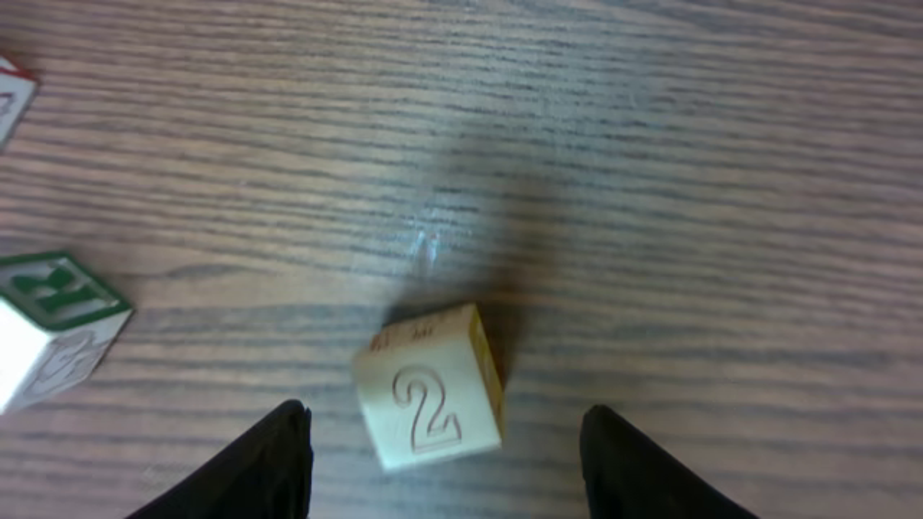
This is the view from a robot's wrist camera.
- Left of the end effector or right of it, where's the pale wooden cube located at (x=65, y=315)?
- Easy: left.
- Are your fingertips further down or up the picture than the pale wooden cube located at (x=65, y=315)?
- The fingertips are further down in the picture.
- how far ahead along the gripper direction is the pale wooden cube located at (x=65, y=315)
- Still 3.6 cm.
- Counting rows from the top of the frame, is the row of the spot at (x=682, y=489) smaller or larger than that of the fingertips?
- The row number is larger for the spot at (x=682, y=489).
